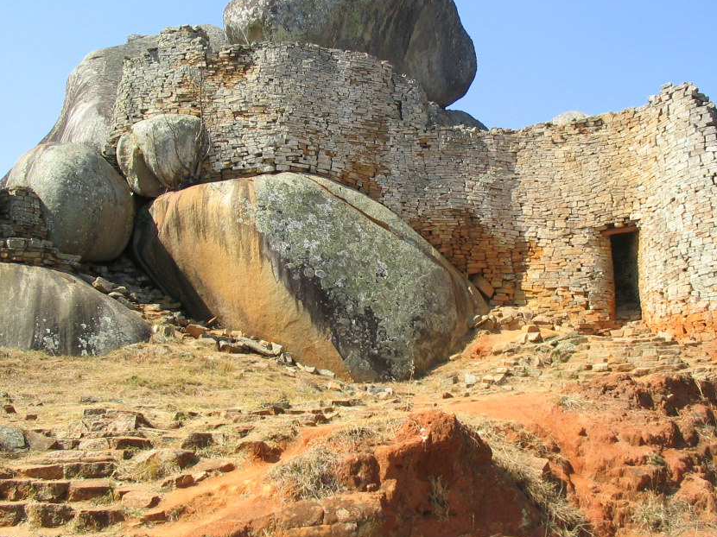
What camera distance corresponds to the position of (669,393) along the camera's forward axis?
307 inches

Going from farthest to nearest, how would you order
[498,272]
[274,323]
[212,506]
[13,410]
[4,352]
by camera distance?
[498,272] > [274,323] > [4,352] > [13,410] > [212,506]

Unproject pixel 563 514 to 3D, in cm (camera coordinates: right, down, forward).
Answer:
(144, 172, 606)

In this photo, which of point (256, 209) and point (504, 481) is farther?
point (256, 209)

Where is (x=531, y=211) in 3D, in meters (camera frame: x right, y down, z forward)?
(2.97, -0.97, 14.75)

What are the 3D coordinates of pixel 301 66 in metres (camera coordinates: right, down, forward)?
(-0.99, -3.49, 14.79)

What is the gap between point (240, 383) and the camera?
1002 cm

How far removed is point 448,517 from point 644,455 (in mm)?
1944

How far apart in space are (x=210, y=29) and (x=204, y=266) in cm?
1141

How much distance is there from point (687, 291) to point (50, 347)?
8.97m

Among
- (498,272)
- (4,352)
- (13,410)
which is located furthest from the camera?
(498,272)

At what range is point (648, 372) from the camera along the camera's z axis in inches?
389

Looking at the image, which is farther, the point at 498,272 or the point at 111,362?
the point at 498,272

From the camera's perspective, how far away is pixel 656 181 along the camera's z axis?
1381 centimetres

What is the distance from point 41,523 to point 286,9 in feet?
47.7

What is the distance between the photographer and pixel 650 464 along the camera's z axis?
6.60 meters

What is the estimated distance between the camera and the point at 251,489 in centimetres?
552

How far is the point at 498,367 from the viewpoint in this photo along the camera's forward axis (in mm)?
11571

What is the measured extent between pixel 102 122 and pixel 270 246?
7.49m

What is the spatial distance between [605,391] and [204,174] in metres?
8.66

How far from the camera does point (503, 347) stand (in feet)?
40.8

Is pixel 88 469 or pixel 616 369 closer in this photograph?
pixel 88 469

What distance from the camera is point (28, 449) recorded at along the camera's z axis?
20.9 ft
